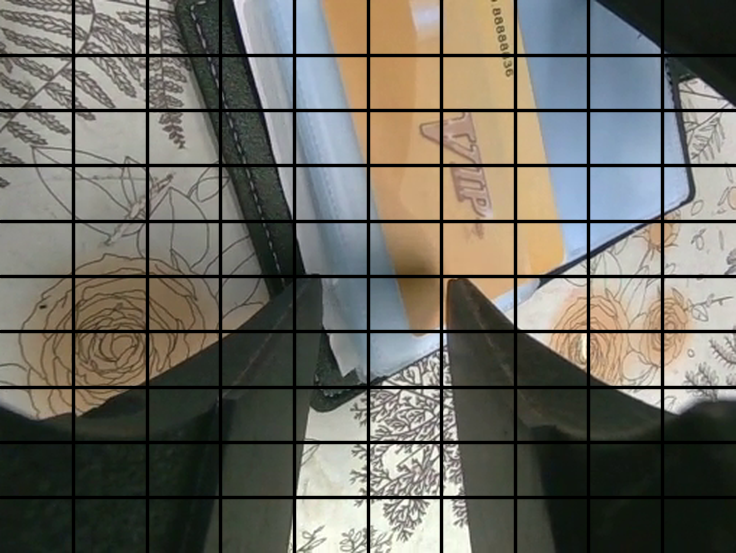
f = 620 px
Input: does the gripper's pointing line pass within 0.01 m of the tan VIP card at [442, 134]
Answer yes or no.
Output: No.
